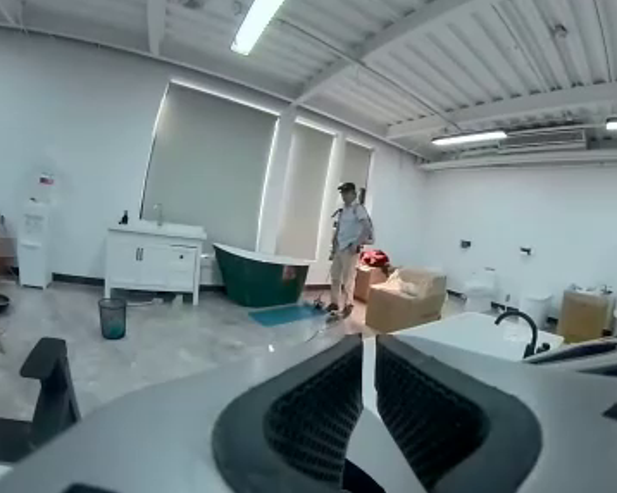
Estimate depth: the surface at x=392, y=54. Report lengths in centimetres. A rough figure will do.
The depth is 217 centimetres.
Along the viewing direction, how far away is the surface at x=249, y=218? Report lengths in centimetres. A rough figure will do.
The camera is 384 centimetres from the surface at x=249, y=218.
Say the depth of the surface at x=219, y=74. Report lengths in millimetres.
About 2871 millimetres.
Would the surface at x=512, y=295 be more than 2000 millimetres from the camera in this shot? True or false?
True.
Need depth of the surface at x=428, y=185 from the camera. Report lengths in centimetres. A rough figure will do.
The surface at x=428, y=185 sits about 524 centimetres away.
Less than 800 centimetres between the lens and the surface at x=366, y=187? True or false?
True.
